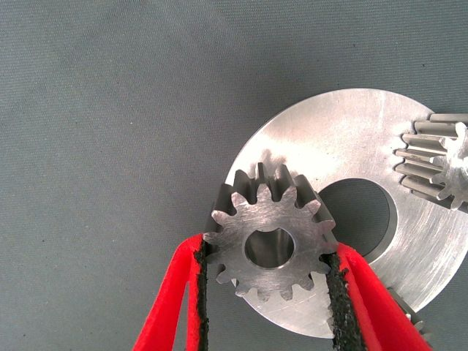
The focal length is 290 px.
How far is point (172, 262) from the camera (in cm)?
7.9
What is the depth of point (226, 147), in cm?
13.7
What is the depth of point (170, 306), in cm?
7.0
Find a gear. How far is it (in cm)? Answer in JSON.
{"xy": [270, 206], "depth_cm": 8.1}
